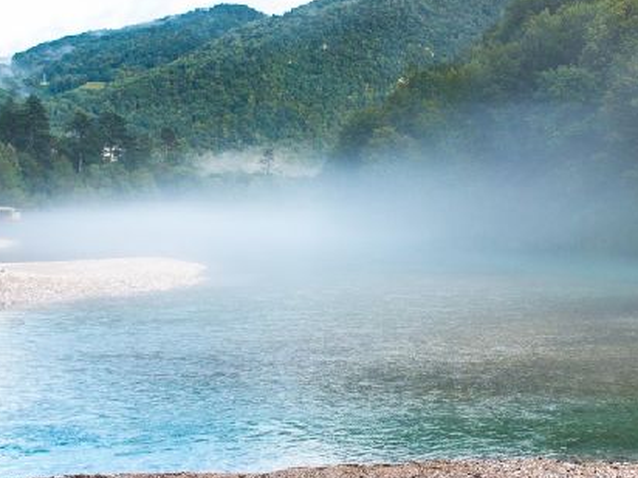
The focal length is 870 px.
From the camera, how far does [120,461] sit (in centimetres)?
1840

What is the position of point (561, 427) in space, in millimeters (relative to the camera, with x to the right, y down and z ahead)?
(5723, 4434, 20074)

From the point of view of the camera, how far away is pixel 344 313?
41.4 metres

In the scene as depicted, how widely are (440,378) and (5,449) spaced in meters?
12.1

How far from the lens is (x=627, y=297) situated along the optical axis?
151 feet

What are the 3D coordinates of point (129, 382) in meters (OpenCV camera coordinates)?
(-5.23, 4.06, 26.11)

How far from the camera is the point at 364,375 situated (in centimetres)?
2697

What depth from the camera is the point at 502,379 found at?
25660 mm

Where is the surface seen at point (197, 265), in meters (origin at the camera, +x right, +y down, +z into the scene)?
(-8.75, 1.89, 67.53)

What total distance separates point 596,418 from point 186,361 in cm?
1394

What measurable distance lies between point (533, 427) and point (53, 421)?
1133 centimetres

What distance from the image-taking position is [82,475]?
54.2 feet

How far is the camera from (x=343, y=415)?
22.1 m

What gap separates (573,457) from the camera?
17628 millimetres

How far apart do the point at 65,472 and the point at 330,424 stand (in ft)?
20.3

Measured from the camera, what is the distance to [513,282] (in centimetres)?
5612
